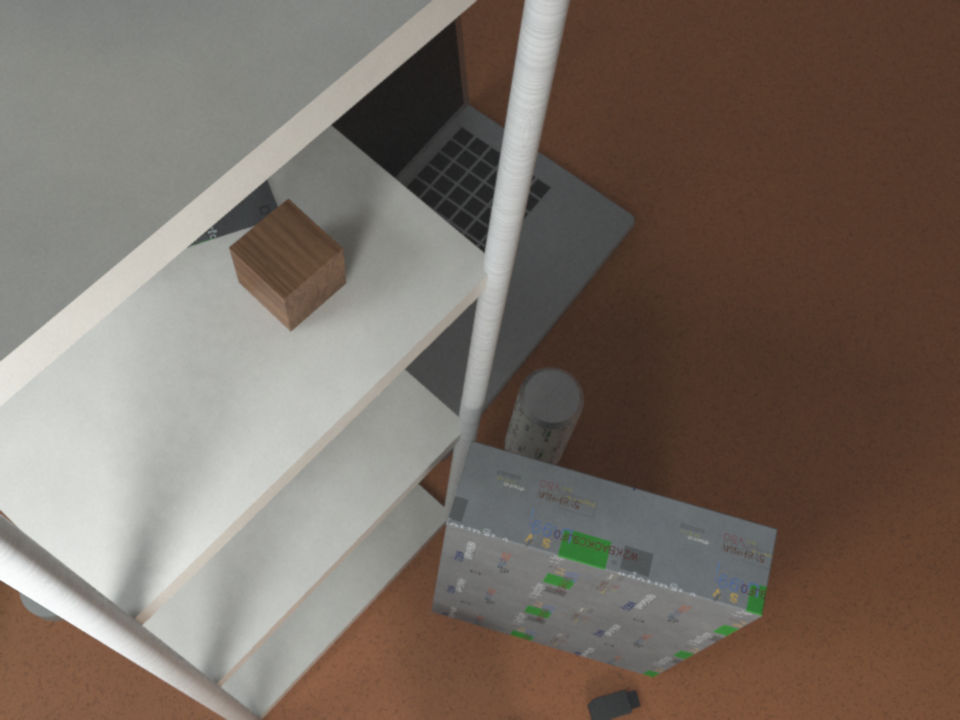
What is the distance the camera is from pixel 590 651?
941mm

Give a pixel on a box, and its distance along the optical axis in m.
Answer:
(596,564), 0.686 m

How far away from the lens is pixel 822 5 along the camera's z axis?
49.46 inches

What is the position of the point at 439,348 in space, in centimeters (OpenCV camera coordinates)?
(-3.8, -1.1, 105.8)

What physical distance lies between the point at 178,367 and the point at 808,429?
707 millimetres

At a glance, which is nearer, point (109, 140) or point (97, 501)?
point (109, 140)

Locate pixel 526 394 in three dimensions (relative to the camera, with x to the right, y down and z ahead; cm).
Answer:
(3.7, 2.8, 91.6)

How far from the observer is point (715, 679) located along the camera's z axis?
97.3cm

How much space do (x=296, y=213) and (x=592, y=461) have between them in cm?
58.0

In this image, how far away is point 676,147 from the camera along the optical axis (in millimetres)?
1173

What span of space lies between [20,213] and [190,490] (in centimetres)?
24.0

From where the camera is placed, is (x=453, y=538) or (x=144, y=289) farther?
(x=453, y=538)

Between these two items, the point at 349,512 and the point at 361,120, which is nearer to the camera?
the point at 349,512

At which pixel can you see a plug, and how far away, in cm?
(613, 705), 94.9 cm

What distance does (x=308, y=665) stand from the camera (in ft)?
3.078

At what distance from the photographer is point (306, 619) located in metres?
0.952

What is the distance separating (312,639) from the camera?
0.946 m

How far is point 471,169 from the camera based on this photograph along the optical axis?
3.715 feet

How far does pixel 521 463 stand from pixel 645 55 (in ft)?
2.154
